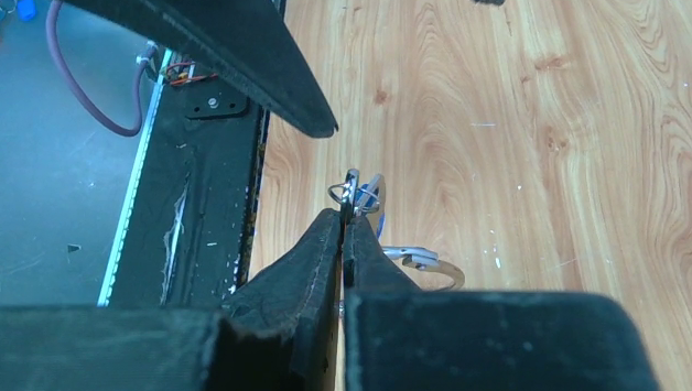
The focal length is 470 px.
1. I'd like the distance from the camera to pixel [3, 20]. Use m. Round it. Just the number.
0.65
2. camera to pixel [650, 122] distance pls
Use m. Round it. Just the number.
0.40
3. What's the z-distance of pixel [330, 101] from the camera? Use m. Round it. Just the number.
0.48
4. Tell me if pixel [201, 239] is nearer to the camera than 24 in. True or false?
True.
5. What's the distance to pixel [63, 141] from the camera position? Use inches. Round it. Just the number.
21
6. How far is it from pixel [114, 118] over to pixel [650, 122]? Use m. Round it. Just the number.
0.54
